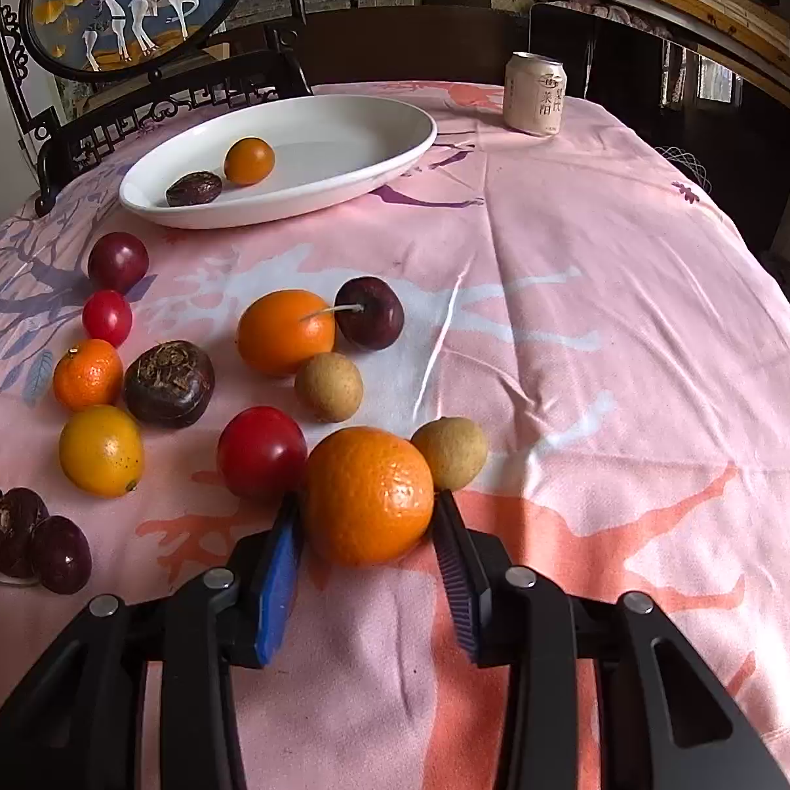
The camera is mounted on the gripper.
Find the depth of the red plum. Give it in inches.
Answer: 4.7 in
Quick one: is the cherry under 2 in wide? Yes or no?
Answer: Yes
Pick the farther one: the cherry or the drink can.
Answer: The drink can
Please tell me the depth of the tan longan as seen from the camera. Give it in inches.
Answer: 4.6 in
